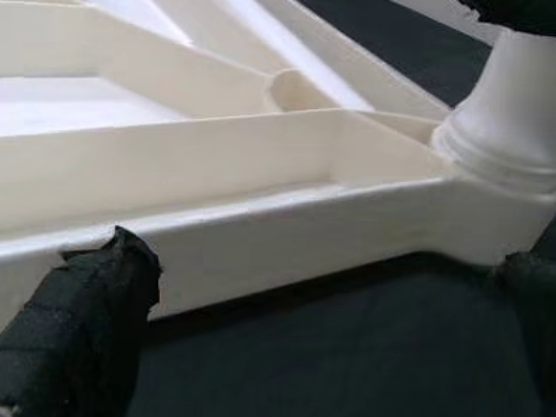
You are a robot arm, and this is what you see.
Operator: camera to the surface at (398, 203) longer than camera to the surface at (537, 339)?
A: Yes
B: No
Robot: A
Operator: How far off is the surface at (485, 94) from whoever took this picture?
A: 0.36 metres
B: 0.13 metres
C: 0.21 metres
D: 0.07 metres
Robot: C
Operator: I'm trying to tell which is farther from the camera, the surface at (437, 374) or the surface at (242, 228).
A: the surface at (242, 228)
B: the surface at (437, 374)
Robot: B
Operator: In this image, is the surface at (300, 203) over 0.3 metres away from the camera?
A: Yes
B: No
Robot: B
